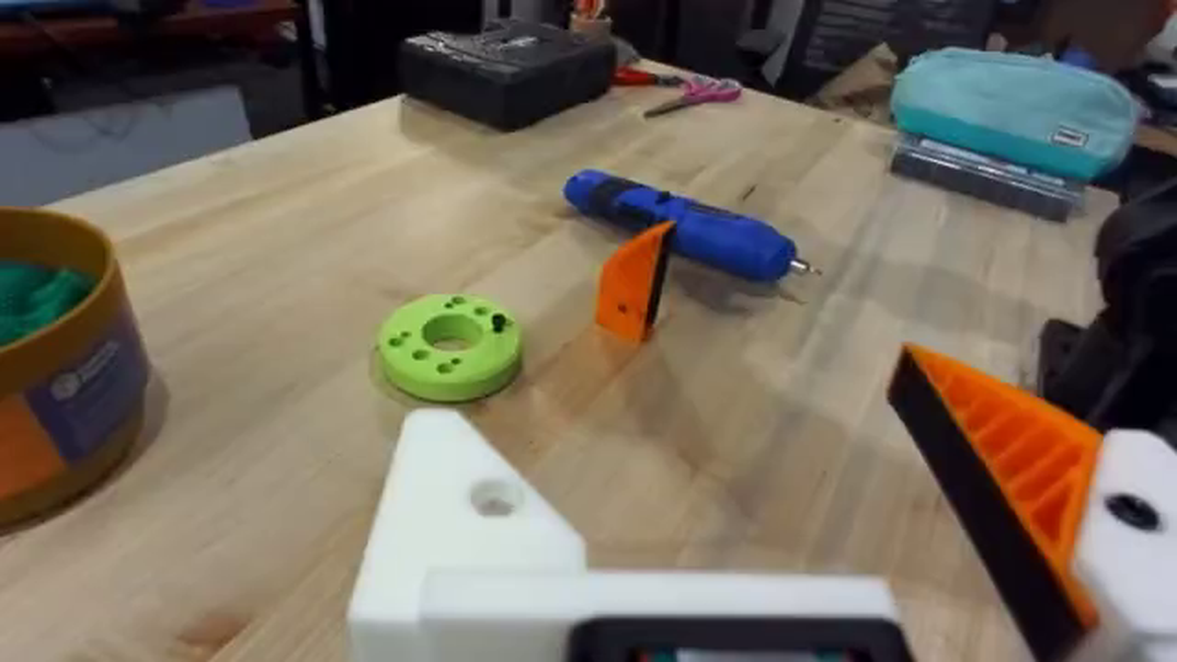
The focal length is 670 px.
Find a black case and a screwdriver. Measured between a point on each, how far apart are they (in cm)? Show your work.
Black case: at (508, 74), depth ≈ 70.3 cm
Screwdriver: at (725, 239), depth ≈ 52.4 cm
Gap in the image plane ≈ 27.5 cm
Depth gap = 70.3 − 52.4 = 17.9 cm
Straight-line distance = √(gap in the image plane² + depth gap²) = √(27.5² + 17.9²) = 32.8 cm
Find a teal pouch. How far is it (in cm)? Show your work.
Location: (1023, 109)
Edges: (1001, 157), (1028, 58)
Size in pixels = √((1028 − 1001)² + (157 − 58)²) = 103 px
Physical size ≈ 10.7 cm
Depth = focal length × physical size / size in pixels = 670 × 10.7 / 103 = 69.6 cm
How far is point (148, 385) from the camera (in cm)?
38.1
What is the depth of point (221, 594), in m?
0.289
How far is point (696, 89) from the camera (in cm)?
90.0
